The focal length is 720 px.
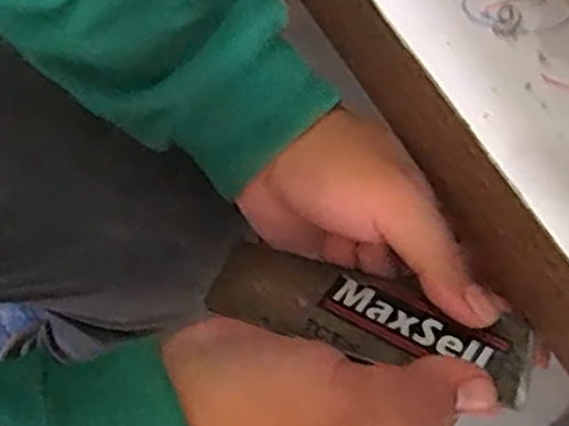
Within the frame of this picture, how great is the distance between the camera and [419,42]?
11.05 inches

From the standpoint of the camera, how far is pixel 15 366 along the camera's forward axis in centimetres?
25.9

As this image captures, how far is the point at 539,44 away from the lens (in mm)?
288

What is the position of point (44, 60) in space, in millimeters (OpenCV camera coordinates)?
(-118, -75, 339)

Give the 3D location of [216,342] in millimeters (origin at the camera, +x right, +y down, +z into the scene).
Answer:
(-28, 51, 284)

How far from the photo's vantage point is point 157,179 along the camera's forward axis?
43.1 cm

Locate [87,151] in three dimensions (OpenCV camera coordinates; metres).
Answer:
(-0.118, -0.036, 0.415)

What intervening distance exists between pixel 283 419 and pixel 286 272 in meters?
0.088

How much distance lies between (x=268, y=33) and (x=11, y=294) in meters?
0.251

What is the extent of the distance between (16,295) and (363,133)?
0.261m

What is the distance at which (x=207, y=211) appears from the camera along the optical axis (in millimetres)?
440

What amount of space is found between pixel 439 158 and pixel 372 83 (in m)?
0.044

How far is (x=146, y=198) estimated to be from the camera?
0.428 metres

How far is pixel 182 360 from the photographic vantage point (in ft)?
0.907

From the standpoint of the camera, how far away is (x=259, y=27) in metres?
0.315

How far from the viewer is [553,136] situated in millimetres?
278

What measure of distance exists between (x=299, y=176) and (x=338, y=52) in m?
0.064
